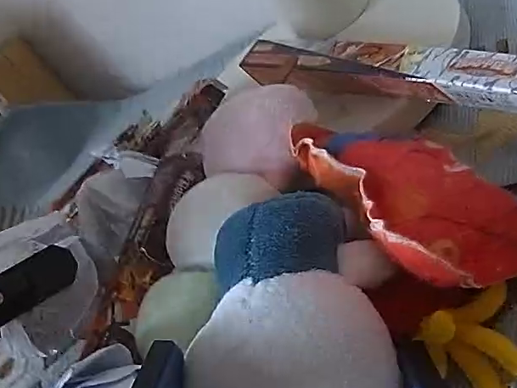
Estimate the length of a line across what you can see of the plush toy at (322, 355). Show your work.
Actual size ≈ 4.4 cm
Endpoints: (195, 336), (398, 367)
Size in the image = √((398 − 195)² + (367 − 336)²) = 205 px
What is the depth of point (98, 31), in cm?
43.2
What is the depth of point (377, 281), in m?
0.125
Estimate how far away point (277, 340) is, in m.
0.103
